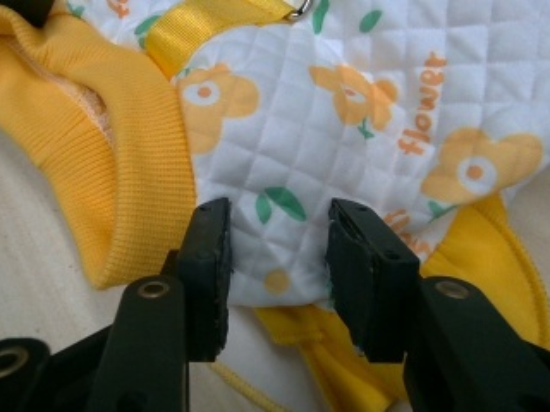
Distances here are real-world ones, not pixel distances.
### How far are point <449, 136> and point <64, 146> from each other? No need to be exact.
10 centimeters

### From the camera, how far is point <83, 275>? No need to be exact.
12 centimeters

### Tell me how far into the scene point <504, 151> sits, measured from the camera. No need to be exact.
11 centimeters

### distance from camera to point <103, 249>? No need to be exact.
9 centimeters

### Distance of point <64, 146> from the lens? No need to be exact.
10 centimeters

